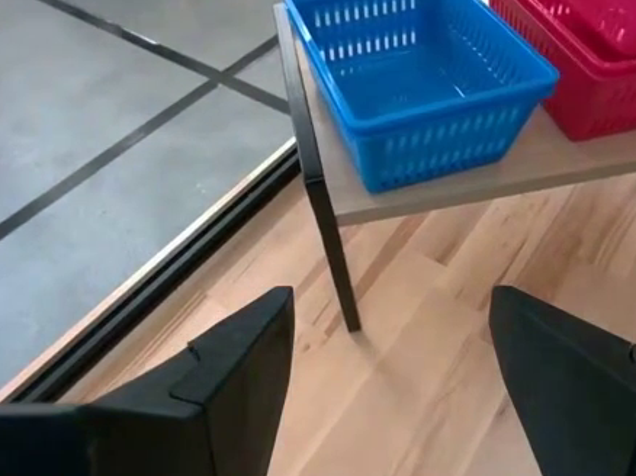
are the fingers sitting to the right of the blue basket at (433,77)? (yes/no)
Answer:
no
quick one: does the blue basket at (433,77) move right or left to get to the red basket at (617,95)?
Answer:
right
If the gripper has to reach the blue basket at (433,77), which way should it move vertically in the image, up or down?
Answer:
up
